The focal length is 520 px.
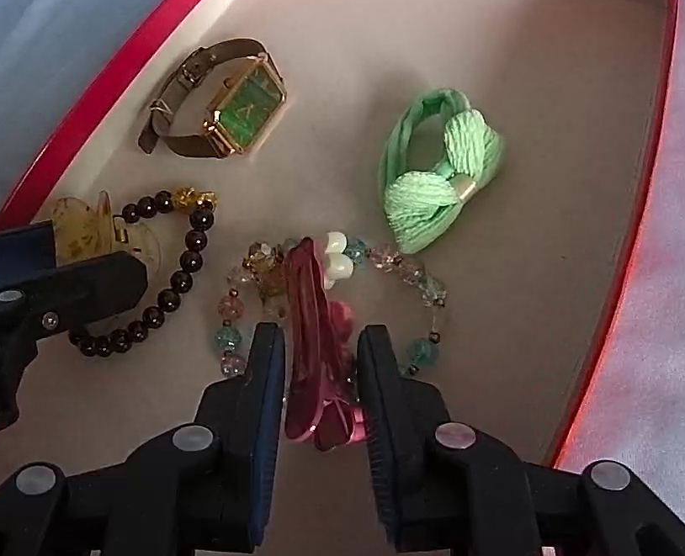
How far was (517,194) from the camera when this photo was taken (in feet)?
0.462

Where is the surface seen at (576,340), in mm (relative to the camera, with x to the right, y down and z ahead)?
(57, 17, 117)

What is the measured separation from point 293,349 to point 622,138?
0.114m

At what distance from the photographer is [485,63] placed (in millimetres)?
164

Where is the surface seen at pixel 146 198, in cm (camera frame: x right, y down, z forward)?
(-7.3, -2.9, 18.3)

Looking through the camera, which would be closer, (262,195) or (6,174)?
(262,195)

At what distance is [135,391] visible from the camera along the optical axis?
156 millimetres

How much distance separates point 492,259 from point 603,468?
0.073 m

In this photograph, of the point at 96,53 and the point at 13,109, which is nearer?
the point at 96,53

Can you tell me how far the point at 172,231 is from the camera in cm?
17.6

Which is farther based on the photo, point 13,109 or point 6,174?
point 13,109

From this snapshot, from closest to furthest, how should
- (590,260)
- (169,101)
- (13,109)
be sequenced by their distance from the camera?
(590,260), (169,101), (13,109)

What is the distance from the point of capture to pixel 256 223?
168 mm

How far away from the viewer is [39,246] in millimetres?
160

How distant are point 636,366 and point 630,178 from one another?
52mm

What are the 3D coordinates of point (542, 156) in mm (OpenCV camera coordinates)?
(60, -34, 143)

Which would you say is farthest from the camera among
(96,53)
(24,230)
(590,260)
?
(96,53)

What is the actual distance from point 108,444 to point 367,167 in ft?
0.406

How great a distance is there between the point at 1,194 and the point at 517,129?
0.232 metres

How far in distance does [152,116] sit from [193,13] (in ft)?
0.218

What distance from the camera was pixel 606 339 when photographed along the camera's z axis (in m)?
0.094

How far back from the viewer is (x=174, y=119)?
0.640ft

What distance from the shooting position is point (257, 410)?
3.54 inches
